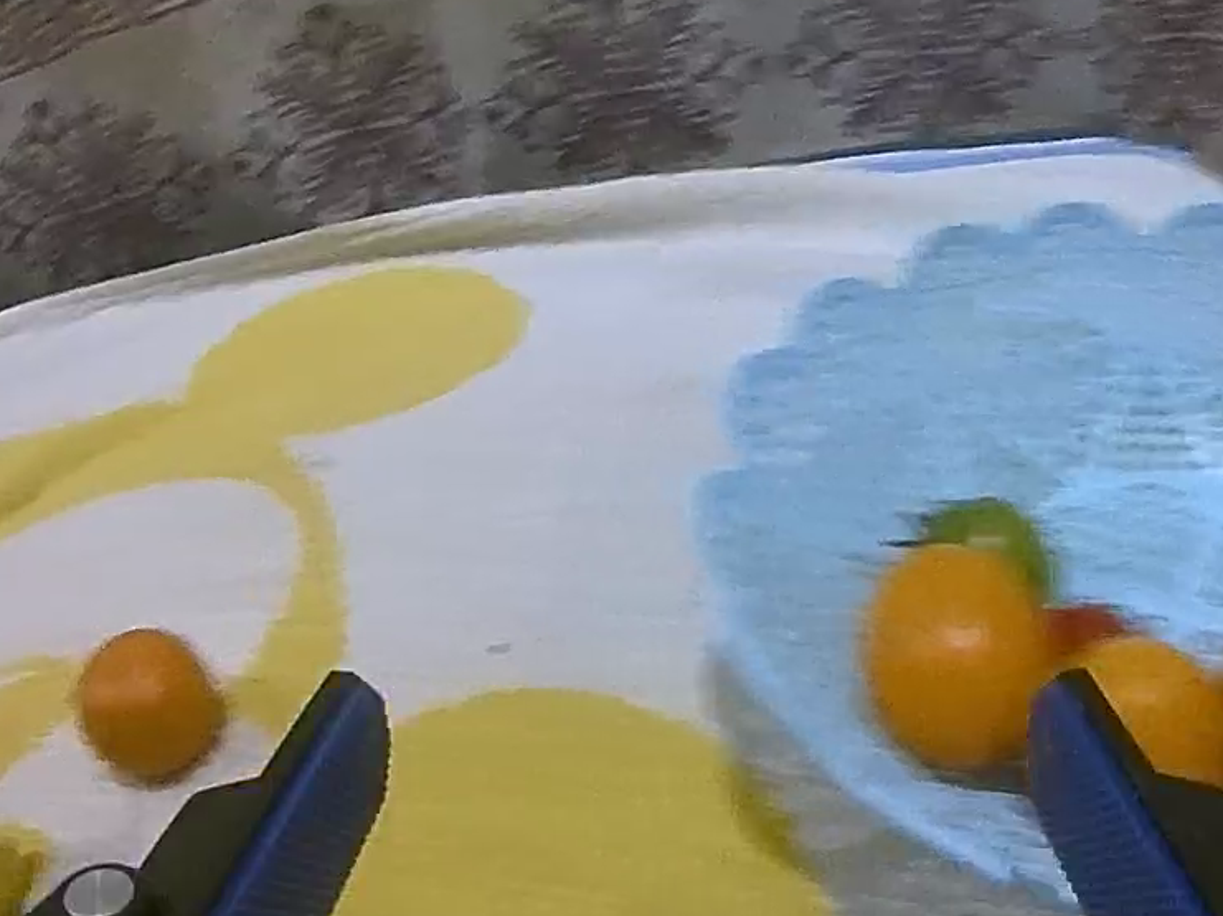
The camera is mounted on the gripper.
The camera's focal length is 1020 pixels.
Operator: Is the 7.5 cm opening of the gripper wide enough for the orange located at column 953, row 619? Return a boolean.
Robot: True
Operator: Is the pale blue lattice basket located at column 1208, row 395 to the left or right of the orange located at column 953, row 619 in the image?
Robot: Right
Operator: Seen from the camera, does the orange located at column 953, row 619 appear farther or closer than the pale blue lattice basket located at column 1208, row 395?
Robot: Closer
